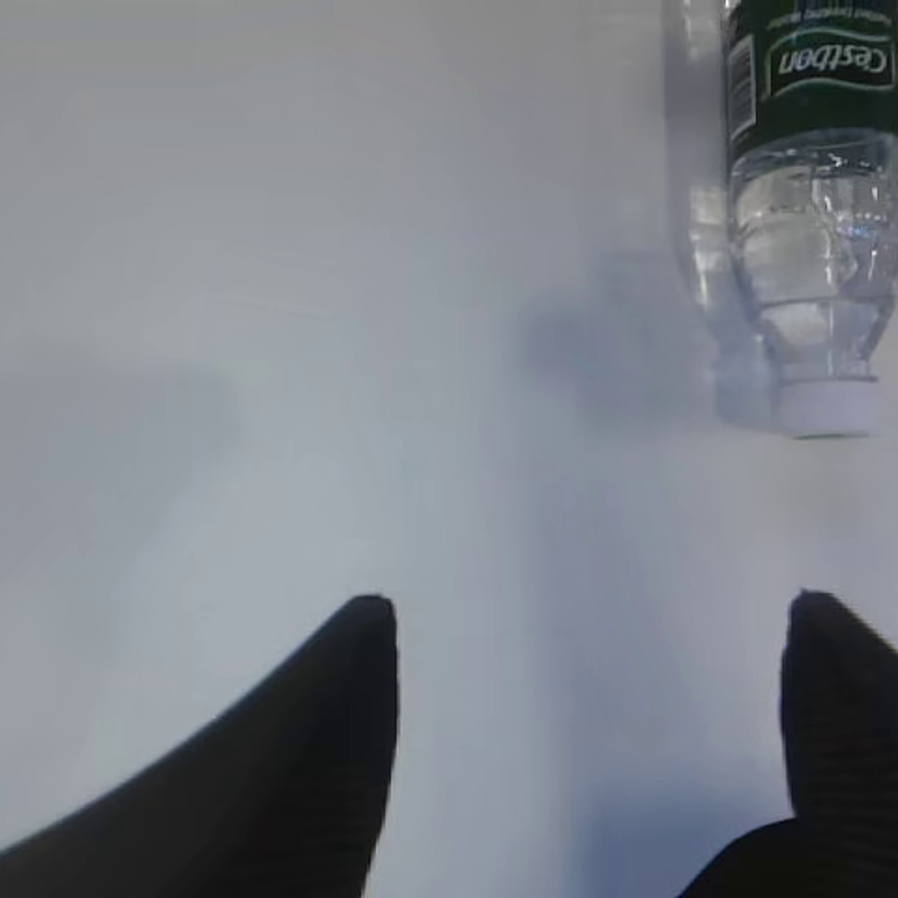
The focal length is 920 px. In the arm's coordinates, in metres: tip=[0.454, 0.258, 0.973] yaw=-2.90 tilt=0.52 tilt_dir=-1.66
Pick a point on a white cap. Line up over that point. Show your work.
White cap: at (818, 410)
Where the gripper would land: (479, 578)
Error right in the picture ≈ 0.109 m
Error up in the picture ≈ 0.057 m
Picture right, in the arm's axes = (cos(yaw), sin(yaw)) = (cos(-2.90), sin(-2.90)) = (-0.971, -0.239)
Picture up, in the arm's axes = (-sin(yaw), cos(yaw)) = (0.239, -0.971)
Move = error right × picture right + error up × picture up = 0.109 × (-0.971, -0.239) + 0.057 × (0.239, -0.971) = (-0.092, -0.081) m
New position = tip + move = (0.454, 0.258) + (-0.092, -0.081) = (0.362, 0.177) m
Length of the move = √((-0.092)² + (-0.081)²) = 0.123 m
Lined up before moving (within 0.02 m)? 0.123 ≥ 0.02, so no
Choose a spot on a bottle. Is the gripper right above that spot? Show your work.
Bottle: at (818, 66)
Where the gripper would land: (479, 578)
Error right in the picture ≈ 0.103 m
Error up in the picture ≈ 0.166 m
Picture right, in the arm's axes = (cos(yaw), sin(yaw)) = (cos(-2.90), sin(-2.90)) = (-0.971, -0.239)
Picture up, in the arm's axes = (-sin(yaw), cos(yaw)) = (0.239, -0.971)
Move = error right × picture right + error up × picture up = 0.103 × (-0.971, -0.239) + 0.166 × (0.239, -0.971) = (-0.060, -0.186) m
New position = tip + move = (0.454, 0.258) + (-0.060, -0.186) = (0.394, 0.072) m
Length of the move = √((-0.060)² + (-0.186)²) = 0.195 m
Lined up (within 0.02 m)? 0.195 ≥ 0.02, so no
